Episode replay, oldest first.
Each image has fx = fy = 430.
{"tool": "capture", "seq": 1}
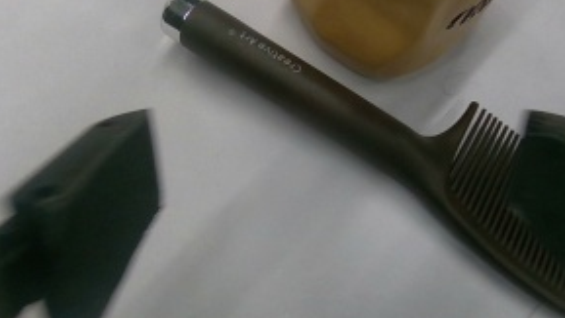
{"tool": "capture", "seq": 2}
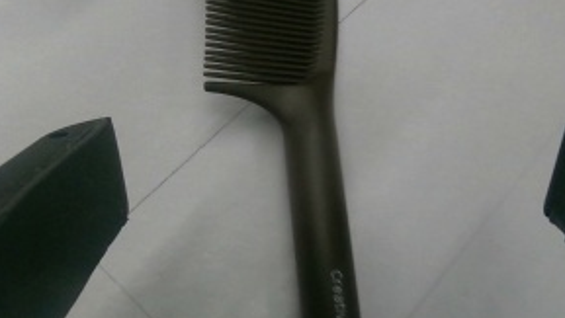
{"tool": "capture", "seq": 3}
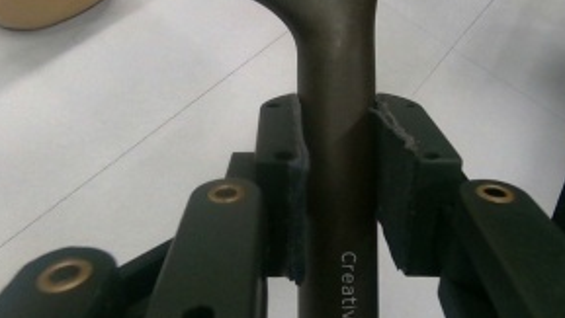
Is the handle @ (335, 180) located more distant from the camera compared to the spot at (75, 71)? no
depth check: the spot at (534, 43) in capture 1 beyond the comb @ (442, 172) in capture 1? yes
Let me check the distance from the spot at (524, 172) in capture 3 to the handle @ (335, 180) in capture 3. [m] about 0.210m
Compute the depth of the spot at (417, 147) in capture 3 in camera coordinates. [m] about 0.081m
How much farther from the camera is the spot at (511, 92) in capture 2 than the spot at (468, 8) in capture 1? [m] 0.031m
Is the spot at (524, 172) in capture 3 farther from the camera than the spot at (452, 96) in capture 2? yes
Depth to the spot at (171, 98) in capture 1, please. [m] about 0.163m
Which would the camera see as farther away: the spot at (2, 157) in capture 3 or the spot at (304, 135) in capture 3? the spot at (2, 157) in capture 3
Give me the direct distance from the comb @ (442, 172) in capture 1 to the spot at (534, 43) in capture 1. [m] about 0.078m
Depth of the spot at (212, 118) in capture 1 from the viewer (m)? about 0.161m
